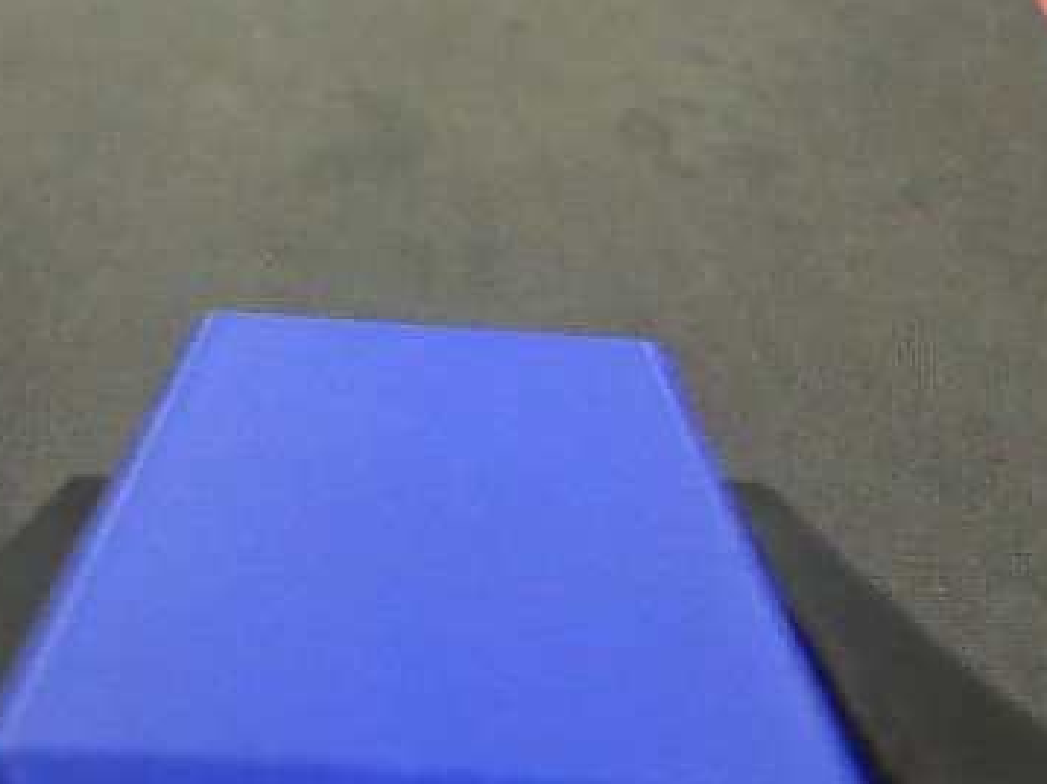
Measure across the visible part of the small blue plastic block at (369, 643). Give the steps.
Physical span ≈ 4.7 cm
Edge pixels: (30, 643), (794, 643)
Span in pixels = 794 − 30 = 764 px
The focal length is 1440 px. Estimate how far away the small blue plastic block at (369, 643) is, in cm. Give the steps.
Distance from the camera = focal length × physical span / span in pixels = 1440 × 4.7 / 764 = 8.9 cm
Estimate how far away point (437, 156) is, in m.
0.54
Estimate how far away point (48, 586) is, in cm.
9.6
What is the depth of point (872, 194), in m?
0.53
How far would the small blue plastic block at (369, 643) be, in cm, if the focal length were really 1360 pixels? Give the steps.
Distance from the camera = focal length × physical span / span in pixels = 1360 × 4.7 / 764 = 8.4 cm
